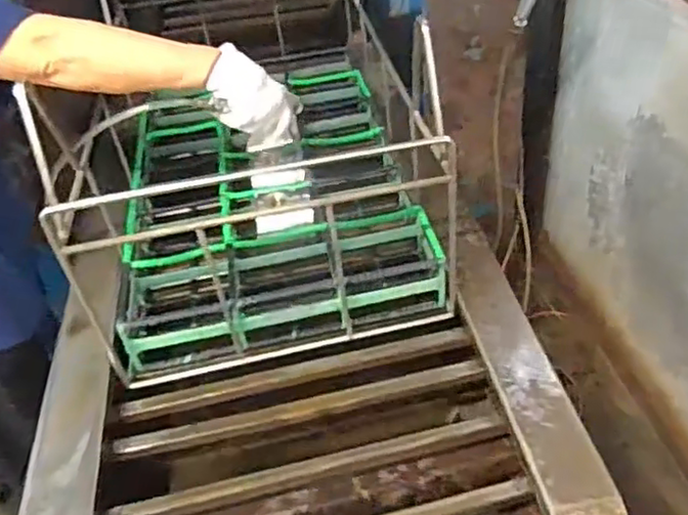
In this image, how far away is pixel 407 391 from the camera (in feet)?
3.344

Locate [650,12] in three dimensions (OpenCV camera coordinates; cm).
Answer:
(61.6, -49.1, 126.1)

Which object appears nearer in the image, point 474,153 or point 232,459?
point 232,459

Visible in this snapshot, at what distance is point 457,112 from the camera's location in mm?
1425

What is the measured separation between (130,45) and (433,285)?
54.2 cm

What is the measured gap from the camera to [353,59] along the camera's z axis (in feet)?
5.406

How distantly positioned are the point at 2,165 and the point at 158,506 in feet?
1.714

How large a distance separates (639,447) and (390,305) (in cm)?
102.5

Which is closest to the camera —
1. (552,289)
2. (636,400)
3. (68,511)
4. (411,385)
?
(68,511)

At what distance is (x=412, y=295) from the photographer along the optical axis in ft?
3.328

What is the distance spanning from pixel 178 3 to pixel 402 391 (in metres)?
1.155

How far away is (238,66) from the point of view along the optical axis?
2.997ft

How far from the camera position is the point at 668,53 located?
1.240 m

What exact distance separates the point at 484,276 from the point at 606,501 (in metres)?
0.374

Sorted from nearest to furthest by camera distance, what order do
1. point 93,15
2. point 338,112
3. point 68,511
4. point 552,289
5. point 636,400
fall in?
point 68,511
point 93,15
point 338,112
point 636,400
point 552,289

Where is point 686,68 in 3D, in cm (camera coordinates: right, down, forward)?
(65.2, -36.0, 119.6)

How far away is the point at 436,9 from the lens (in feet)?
4.296

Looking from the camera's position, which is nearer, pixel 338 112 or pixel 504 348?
pixel 504 348

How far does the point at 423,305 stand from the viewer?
1015 mm

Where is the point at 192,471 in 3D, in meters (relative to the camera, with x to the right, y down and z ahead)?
(-0.239, 0.342, 1.098)

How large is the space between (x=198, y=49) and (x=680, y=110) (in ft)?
3.047

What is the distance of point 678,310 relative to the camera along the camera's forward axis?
4.623 feet

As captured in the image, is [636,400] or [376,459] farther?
[636,400]
